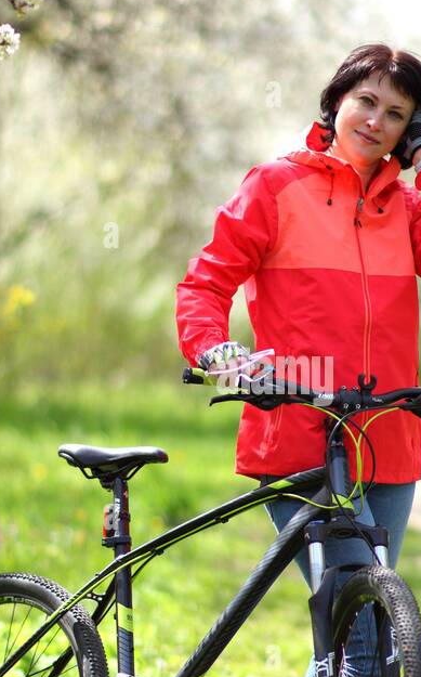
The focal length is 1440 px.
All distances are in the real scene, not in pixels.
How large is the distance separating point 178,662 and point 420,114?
2668 mm

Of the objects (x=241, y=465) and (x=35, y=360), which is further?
(x=35, y=360)

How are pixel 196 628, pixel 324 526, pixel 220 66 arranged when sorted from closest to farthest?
pixel 324 526 < pixel 196 628 < pixel 220 66

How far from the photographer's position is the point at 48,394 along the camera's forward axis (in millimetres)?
13700

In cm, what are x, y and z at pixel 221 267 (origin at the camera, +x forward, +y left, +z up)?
(356, -3, 17)

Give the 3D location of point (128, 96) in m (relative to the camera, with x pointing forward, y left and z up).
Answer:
(12.29, 0.68, 2.02)

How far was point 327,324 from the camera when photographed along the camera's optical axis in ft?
11.7

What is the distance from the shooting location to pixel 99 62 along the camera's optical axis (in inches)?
423

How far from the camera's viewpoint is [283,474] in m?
3.60

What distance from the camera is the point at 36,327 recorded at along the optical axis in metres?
14.0

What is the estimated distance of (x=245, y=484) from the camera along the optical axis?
374 inches

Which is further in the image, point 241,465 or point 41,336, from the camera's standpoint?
point 41,336

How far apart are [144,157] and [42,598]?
10.2 meters

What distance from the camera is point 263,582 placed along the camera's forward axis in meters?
3.43

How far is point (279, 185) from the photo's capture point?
363 centimetres

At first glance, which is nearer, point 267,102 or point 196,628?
point 196,628

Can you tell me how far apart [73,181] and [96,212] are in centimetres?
77

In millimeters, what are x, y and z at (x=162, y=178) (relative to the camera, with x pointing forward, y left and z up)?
(15137, 489, 1654)

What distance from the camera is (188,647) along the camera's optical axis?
5.87 m

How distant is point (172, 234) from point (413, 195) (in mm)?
12230

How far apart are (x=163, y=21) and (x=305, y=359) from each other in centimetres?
850

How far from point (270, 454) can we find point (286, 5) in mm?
9962

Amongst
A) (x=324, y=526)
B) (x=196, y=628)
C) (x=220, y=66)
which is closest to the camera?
(x=324, y=526)
